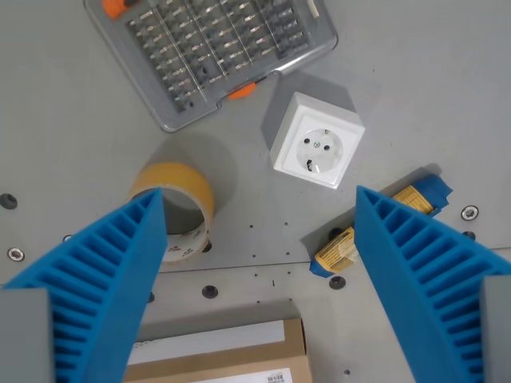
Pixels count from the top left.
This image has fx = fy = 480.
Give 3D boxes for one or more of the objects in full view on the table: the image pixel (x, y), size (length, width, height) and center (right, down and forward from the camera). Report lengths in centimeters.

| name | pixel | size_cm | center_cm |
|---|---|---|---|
| white power socket | [315, 140] | [6.4, 6.2, 5.0] | [5.2, -4.9, 43.0] |
| yellow tape roll | [177, 177] | [8.8, 6.4, 4.7] | [-7.2, 1.5, 46.0] |

